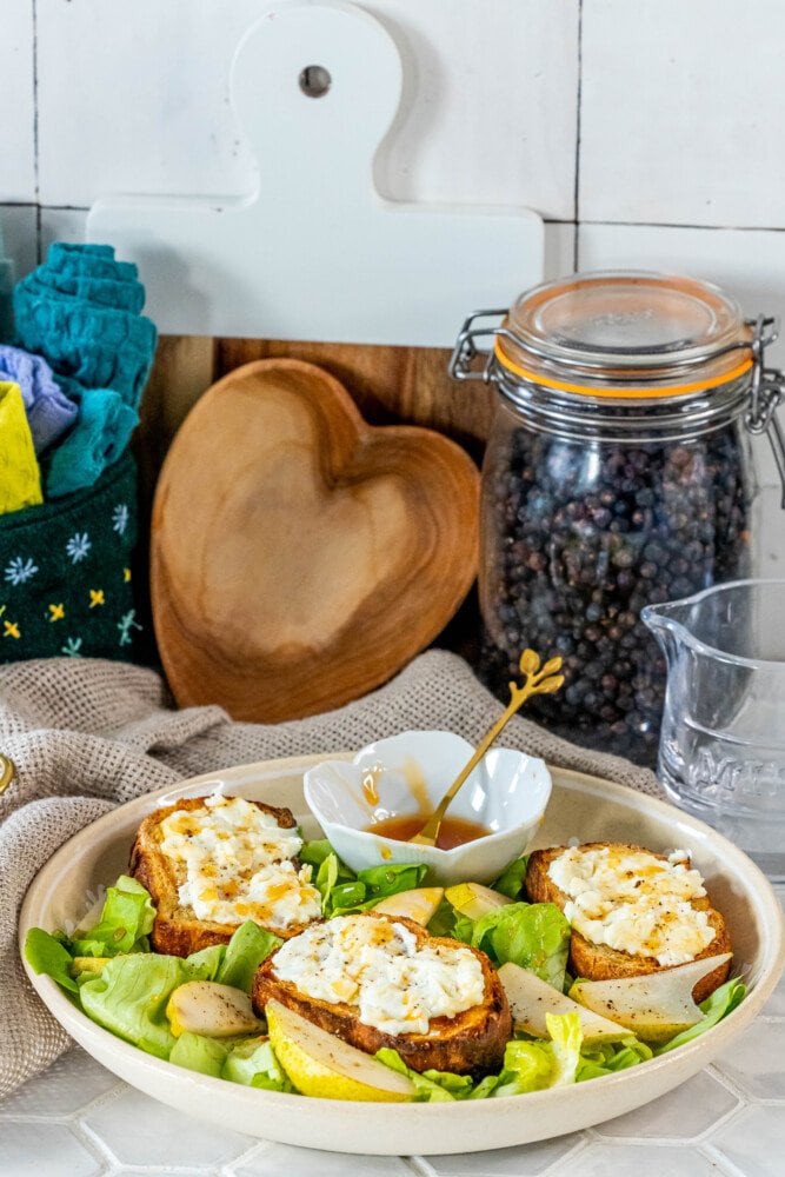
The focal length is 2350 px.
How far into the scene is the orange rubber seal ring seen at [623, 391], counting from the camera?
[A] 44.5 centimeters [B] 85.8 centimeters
[B]
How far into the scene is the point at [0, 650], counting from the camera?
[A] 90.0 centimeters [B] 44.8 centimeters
[A]
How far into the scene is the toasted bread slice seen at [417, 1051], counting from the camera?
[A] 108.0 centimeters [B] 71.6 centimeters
[B]
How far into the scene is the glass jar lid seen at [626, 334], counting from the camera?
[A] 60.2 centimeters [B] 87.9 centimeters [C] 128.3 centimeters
[B]
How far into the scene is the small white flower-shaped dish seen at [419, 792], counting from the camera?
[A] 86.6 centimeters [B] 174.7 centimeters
[A]
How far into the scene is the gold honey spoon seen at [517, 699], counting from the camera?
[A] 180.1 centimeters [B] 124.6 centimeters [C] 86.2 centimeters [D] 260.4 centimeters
[C]
